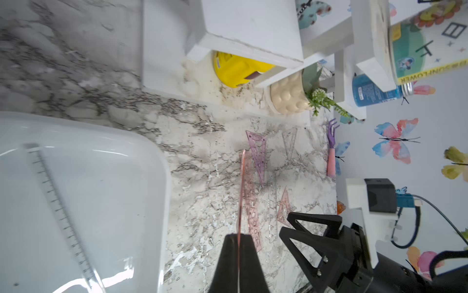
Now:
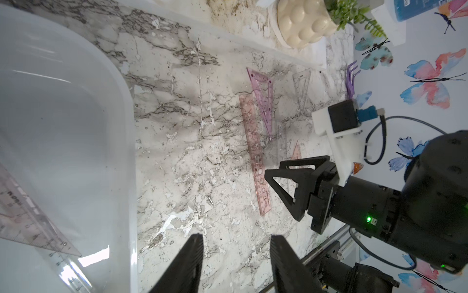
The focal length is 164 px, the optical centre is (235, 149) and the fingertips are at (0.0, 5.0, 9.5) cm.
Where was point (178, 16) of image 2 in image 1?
[199, 102]
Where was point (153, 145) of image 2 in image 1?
[172, 195]
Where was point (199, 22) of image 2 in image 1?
[213, 104]
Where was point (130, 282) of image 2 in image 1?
out of view
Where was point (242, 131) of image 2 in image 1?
[240, 181]
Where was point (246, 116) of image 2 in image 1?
[244, 168]
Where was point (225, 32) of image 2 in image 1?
[231, 108]
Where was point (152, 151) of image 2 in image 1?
[171, 201]
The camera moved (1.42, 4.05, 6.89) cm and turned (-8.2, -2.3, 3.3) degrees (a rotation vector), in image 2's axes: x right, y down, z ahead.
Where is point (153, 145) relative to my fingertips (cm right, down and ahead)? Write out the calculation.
In image 1: (172, 195)
Lens distortion: small
Without the rotation = (172, 195) rotated by (8.2, 2.3, -3.3) degrees = (183, 173)
Parallax in x = 183 - 153 = 30 px
Pixels from centre = 183 - 235 = -52 px
Depth = (focal length * move right - pixels from centre * move ahead) / parallax = (164 * 1.42 - (-52) * 6.89) / 30 = (232.88 - (-358.28)) / 30 = 591.16 / 30 = 19.7 cm
Right of the camera = (x - centre x) * depth / focal length = (153 - 235) * 19.7 / 164 = -9.8 cm
Down from the camera = (y - centre y) * depth / focal length = (145 - 149) * 19.7 / 164 = -0.5 cm
Offset = (right, down, depth) - fingertips = (-9.8, -0.5, 19.7) - (0.0, 5.0, 9.5) = (-9.8, -5.5, 10.2) cm
Would the fingertips close on that exact spot? no
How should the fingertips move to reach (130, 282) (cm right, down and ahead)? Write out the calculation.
In image 1: out of view, so can't triangulate
Depth ≈ 13.0 cm
Right of the camera ≈ -8.4 cm
Down from the camera ≈ 9.8 cm
Offset = (right, down, depth) - fingertips = (-8.4, 9.8, 13.0) - (0.0, 5.0, 9.5) = (-8.4, 4.8, 3.5) cm
Would the fingertips close on that exact spot? no
